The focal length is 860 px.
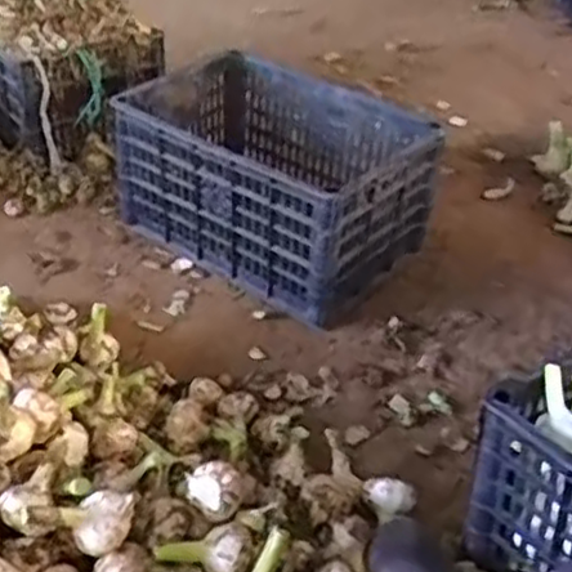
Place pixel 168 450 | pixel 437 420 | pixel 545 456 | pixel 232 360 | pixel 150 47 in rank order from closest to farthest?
pixel 545 456
pixel 168 450
pixel 437 420
pixel 232 360
pixel 150 47

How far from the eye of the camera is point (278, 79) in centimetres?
138.6

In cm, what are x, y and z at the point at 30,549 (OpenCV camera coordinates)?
(-23.7, 24.4, 79.3)

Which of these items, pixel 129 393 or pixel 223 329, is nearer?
pixel 129 393

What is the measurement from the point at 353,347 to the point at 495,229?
1.227 feet

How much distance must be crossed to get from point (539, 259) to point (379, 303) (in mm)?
299

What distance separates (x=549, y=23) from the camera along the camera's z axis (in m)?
1.93

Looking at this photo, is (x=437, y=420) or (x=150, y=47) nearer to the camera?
(x=437, y=420)

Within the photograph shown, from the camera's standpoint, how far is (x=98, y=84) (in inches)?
57.27

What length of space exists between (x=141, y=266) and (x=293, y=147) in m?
0.32

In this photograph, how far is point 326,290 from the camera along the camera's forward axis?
1.20 m

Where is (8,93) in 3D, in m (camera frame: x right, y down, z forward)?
(-0.475, -0.329, 1.469)

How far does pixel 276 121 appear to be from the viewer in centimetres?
142.9

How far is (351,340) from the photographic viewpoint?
1.19 meters

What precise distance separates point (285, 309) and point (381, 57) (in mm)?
865

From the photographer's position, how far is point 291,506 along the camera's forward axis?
966 millimetres

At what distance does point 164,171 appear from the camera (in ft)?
4.20

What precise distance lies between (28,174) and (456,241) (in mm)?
723

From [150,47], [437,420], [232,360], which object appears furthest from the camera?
[150,47]

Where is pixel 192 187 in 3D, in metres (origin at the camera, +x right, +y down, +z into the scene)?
(-0.136, -0.144, 1.259)

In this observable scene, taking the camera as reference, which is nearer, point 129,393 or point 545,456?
point 545,456

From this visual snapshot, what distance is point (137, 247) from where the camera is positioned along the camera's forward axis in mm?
1353

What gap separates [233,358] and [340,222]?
247 millimetres
